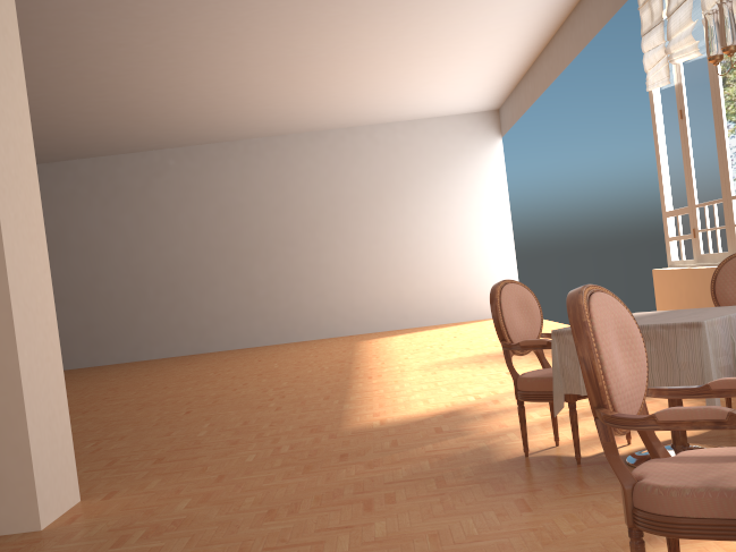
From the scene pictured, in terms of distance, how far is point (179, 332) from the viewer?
19.5m

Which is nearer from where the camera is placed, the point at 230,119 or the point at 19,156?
the point at 19,156

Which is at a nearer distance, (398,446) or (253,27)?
(398,446)

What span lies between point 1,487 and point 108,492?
888 millimetres

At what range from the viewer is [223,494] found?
5.20 metres

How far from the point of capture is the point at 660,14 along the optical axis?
8.53 metres

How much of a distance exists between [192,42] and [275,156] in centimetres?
774

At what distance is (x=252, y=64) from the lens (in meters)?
13.2

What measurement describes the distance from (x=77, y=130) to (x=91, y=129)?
214mm

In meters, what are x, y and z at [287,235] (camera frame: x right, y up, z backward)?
(-1.55, 0.78, -19.52)

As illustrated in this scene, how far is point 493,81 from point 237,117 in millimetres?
4307

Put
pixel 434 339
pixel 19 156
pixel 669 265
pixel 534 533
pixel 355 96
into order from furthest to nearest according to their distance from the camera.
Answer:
pixel 355 96
pixel 434 339
pixel 669 265
pixel 19 156
pixel 534 533

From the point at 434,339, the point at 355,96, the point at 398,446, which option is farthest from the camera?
the point at 355,96

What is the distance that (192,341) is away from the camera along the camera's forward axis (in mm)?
19523

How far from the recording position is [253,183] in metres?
19.5

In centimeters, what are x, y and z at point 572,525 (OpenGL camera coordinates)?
(77, -95, -376)

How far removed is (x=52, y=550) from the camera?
4417mm

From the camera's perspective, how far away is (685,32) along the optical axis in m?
7.90

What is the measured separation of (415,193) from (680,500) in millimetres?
17284

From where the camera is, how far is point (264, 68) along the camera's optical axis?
13.6m

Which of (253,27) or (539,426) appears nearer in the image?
(539,426)

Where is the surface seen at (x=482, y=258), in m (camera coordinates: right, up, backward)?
(2.23, 0.33, -19.51)

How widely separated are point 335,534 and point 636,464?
59.2 inches
